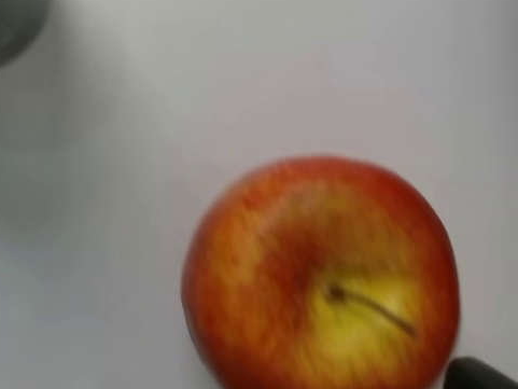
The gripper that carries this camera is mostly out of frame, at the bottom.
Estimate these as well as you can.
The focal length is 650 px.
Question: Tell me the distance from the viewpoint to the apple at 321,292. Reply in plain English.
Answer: The estimated depth of the apple at 321,292 from the camera is 6.6 inches.

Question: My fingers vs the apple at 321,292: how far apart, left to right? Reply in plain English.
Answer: The lateral move that lines the hand up with the apple at 321,292 is 1.4 inches to the right.

